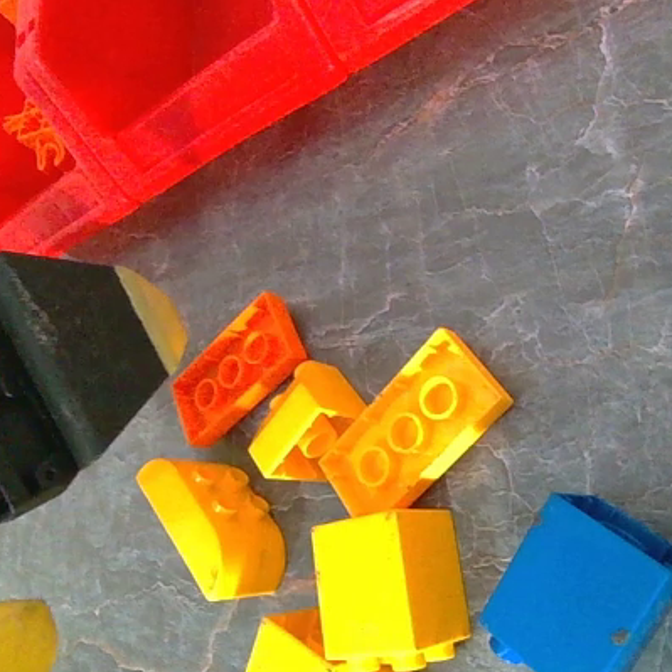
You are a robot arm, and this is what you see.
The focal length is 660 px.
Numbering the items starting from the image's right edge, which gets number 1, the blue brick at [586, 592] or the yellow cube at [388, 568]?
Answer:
the blue brick
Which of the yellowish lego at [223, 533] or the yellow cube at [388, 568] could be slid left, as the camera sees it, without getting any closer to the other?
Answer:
the yellowish lego
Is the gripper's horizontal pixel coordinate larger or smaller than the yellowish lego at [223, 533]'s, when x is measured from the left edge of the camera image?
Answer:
larger
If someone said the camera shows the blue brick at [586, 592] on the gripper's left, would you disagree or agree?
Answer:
disagree
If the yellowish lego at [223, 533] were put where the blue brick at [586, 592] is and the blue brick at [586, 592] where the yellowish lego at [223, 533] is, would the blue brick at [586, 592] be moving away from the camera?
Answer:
yes
